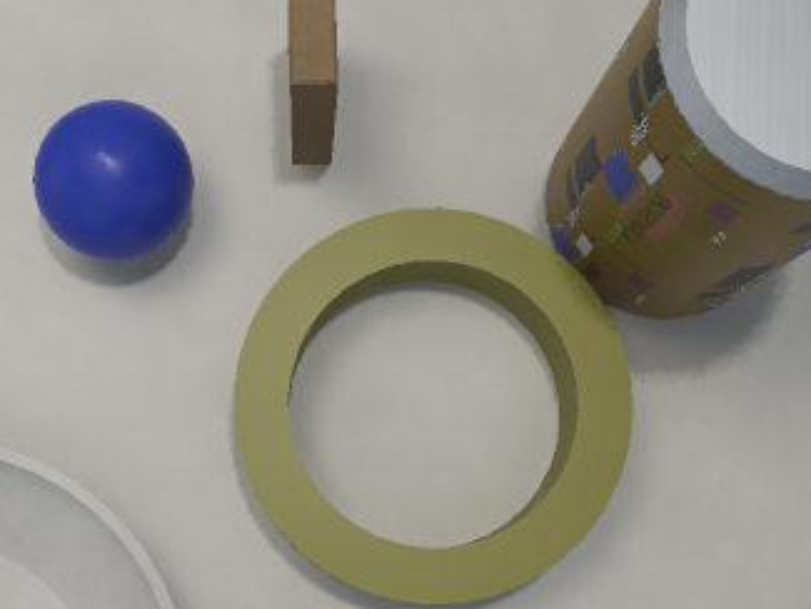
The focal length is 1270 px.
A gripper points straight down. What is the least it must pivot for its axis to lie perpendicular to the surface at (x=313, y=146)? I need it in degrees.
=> 90°
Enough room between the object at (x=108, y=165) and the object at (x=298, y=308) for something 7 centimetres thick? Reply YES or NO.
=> NO
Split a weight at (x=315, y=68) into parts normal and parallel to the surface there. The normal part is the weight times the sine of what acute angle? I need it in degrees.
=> 88°
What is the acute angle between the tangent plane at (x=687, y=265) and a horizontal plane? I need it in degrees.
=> 90°
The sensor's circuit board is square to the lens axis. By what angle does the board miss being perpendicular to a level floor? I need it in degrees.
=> 77°
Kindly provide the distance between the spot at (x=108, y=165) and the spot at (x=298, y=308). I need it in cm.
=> 6 centimetres
